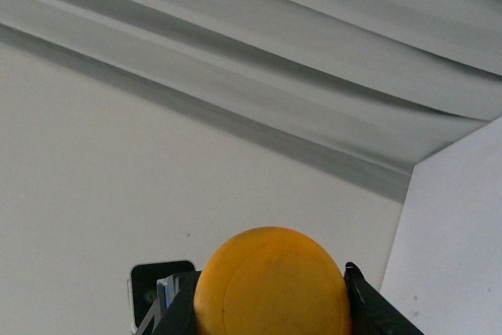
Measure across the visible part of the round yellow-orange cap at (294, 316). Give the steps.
Actual size ~ 3.3 cm
Opposite edges: (197, 316), (349, 316)
Size in the image = 349 - 197 = 152 px
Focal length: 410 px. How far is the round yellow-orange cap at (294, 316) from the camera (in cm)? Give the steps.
Distance = focal length * actual size / size in the image = 410 * 3.3 / 152 = 8.9 cm
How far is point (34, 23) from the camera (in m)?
0.804
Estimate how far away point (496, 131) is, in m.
0.632
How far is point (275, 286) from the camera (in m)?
0.087
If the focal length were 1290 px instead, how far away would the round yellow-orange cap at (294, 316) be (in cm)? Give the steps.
Distance = focal length * actual size / size in the image = 1290 * 3.3 / 152 = 28.0 cm
